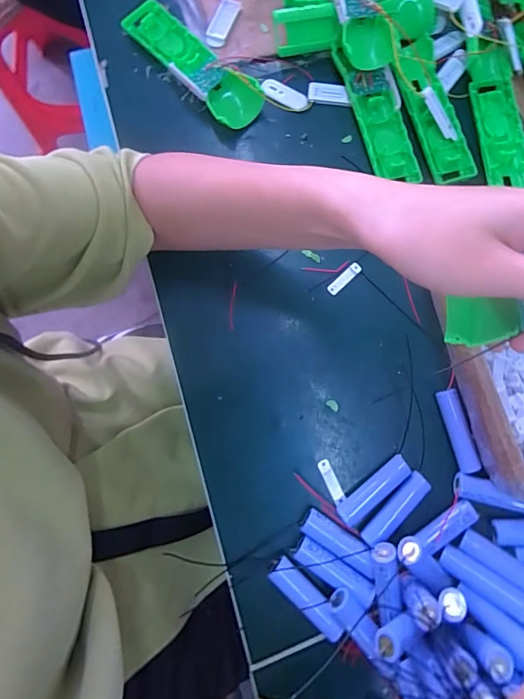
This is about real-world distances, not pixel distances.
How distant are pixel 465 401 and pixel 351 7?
1.215 feet

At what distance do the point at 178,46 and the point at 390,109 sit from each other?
0.22 metres

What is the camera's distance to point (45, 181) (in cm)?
28.7

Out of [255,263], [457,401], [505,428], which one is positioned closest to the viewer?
[505,428]

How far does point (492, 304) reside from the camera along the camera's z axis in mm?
215

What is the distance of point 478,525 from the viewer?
373 millimetres

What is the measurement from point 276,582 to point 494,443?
190 mm

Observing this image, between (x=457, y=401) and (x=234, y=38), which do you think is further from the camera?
(x=234, y=38)

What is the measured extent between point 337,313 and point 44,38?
1.40 metres

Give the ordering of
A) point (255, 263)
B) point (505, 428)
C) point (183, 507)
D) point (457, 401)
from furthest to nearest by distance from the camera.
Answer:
point (183, 507), point (255, 263), point (457, 401), point (505, 428)

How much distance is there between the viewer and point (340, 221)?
21.5 cm

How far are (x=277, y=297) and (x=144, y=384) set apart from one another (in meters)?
0.19

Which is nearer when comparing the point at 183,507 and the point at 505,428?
the point at 505,428

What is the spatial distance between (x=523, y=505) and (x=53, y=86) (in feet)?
5.05

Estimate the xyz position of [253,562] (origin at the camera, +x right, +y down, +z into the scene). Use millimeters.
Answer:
(-1, 159, 391)

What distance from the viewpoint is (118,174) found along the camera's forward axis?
320 millimetres

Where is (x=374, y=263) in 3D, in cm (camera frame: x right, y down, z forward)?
(10.6, -8.3, 40.0)

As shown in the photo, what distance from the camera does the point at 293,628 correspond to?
38.6cm

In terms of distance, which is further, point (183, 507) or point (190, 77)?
point (183, 507)

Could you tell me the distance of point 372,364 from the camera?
0.40 meters

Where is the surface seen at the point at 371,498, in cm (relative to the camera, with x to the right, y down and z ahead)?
(9.2, 11.4, 38.0)

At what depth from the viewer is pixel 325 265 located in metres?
0.41

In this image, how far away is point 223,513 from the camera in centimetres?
39.4
